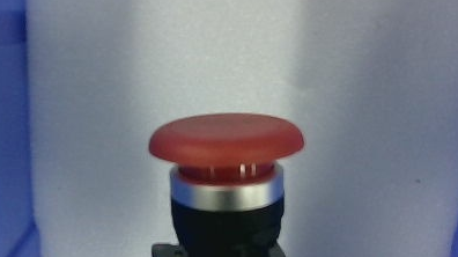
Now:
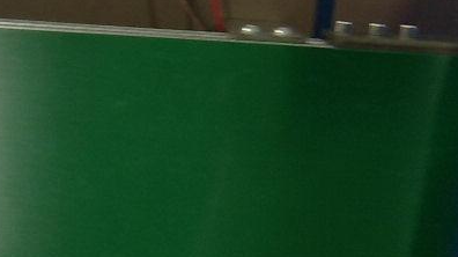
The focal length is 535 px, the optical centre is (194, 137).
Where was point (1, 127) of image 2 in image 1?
out of view
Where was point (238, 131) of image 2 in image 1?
out of view
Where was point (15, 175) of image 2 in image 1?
out of view
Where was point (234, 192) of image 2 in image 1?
out of view
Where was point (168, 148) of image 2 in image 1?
out of view
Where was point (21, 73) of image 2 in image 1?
out of view
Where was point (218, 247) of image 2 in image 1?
out of view
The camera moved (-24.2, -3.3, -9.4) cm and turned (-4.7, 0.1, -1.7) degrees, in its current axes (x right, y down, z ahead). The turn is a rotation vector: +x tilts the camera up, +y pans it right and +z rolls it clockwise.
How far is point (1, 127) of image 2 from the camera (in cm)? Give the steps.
In image 1: out of view, so can't triangulate
Depth ≈ 23.9 cm
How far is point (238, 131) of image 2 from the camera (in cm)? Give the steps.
In image 1: out of view, so can't triangulate
Depth ≈ 24.2 cm
